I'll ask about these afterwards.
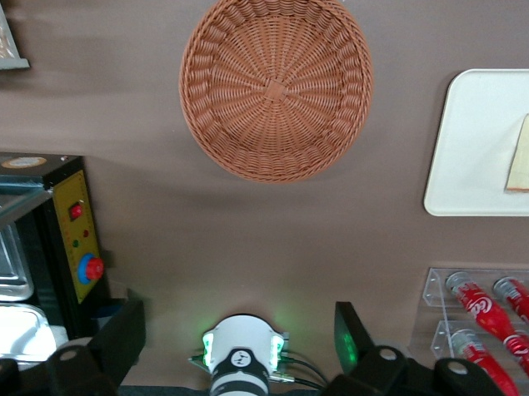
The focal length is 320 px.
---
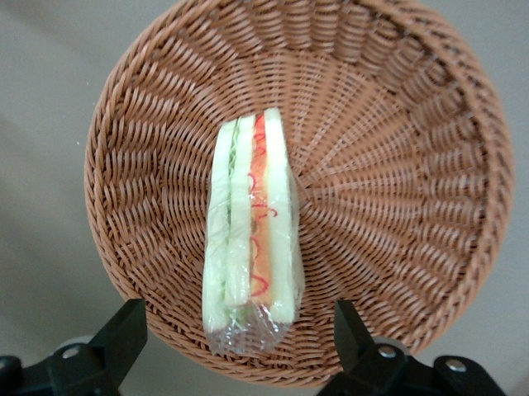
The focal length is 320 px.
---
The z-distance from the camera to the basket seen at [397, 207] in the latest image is 25.4 cm.
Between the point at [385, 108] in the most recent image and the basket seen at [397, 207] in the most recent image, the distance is 7.8 cm.
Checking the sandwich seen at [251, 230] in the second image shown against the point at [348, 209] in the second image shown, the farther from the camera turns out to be the point at [348, 209] in the second image shown.
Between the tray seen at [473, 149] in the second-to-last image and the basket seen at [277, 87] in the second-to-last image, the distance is 37.1 cm.
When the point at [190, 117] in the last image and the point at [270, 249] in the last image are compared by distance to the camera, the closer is the point at [270, 249] in the last image.
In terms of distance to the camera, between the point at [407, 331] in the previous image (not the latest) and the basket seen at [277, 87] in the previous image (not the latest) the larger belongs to the point at [407, 331] in the previous image (not the latest).
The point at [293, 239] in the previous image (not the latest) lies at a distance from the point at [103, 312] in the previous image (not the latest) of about 42.6 cm.
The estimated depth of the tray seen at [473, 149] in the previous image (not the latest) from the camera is 57.9 cm.
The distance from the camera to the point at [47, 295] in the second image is 31.8 cm.
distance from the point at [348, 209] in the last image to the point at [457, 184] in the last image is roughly 7.9 cm
